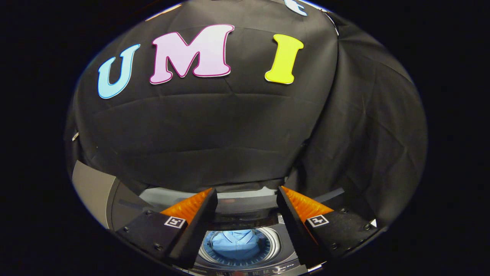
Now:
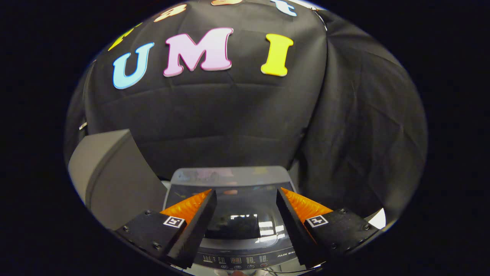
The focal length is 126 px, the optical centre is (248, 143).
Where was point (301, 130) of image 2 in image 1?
[303, 141]
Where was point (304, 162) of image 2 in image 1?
[303, 172]
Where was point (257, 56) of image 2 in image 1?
[261, 60]
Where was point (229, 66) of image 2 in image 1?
[228, 72]
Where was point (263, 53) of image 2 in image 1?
[269, 57]
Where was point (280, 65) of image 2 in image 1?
[287, 71]
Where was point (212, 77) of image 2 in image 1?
[208, 86]
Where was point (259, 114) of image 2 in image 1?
[259, 126]
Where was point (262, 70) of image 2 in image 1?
[266, 77]
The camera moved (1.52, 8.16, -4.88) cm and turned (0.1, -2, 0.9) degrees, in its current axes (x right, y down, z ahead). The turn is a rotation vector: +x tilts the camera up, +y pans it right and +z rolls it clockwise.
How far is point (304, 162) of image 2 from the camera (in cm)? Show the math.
Same point in image 1: (303, 172)
Lens distortion: too large to triangulate
Depth by eye ≈ 86.2 cm
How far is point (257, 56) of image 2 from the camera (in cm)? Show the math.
Same point in image 1: (261, 60)
Lens distortion: too large to triangulate
Depth by eye ≈ 42.1 cm
